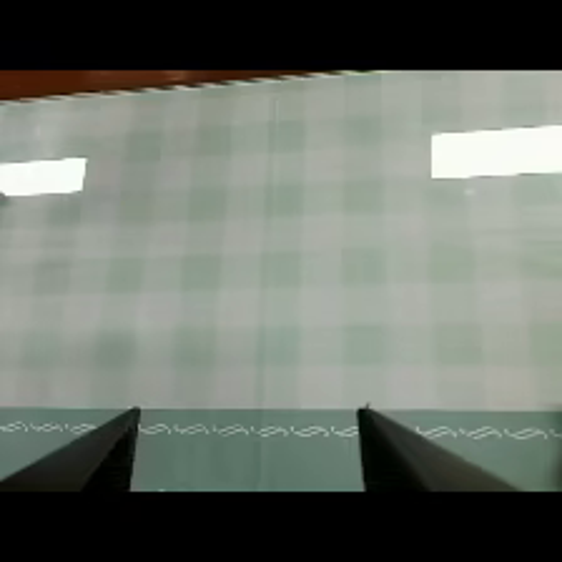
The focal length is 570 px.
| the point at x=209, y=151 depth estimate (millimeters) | 623 |
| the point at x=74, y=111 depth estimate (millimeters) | 677 |
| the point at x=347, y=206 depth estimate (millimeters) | 572 |
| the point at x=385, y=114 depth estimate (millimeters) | 601 |
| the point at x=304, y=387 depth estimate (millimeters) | 520 |
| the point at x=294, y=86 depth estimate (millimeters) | 635 |
